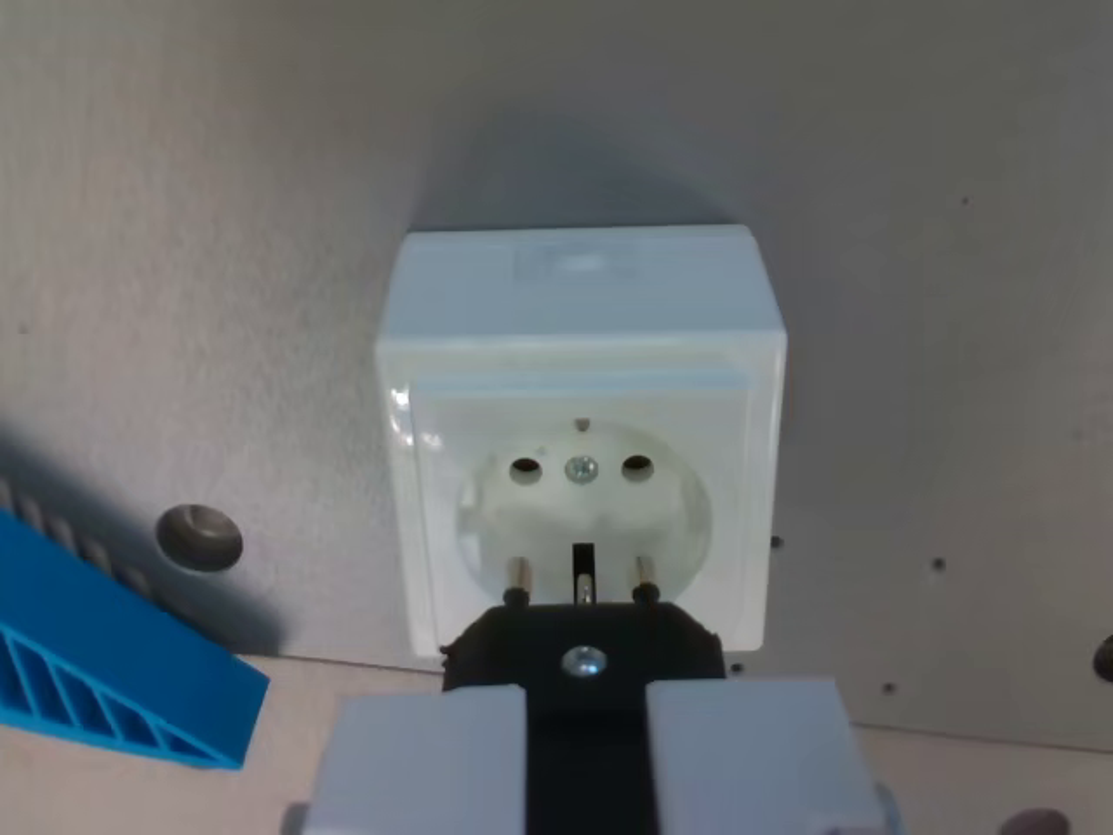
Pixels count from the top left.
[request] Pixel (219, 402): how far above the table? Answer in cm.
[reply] 0.0 centimetres
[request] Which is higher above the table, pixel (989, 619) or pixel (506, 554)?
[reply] pixel (506, 554)
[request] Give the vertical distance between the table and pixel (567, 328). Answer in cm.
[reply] 4.2 centimetres
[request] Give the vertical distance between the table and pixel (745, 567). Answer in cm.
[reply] 5.0 centimetres
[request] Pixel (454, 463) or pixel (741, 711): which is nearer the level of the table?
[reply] pixel (454, 463)
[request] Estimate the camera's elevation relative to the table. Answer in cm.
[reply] 18.7 centimetres
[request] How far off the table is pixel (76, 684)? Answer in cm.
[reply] 3.2 centimetres
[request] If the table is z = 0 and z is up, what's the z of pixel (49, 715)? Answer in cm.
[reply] 3.4 centimetres
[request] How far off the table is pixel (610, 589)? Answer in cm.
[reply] 4.1 centimetres
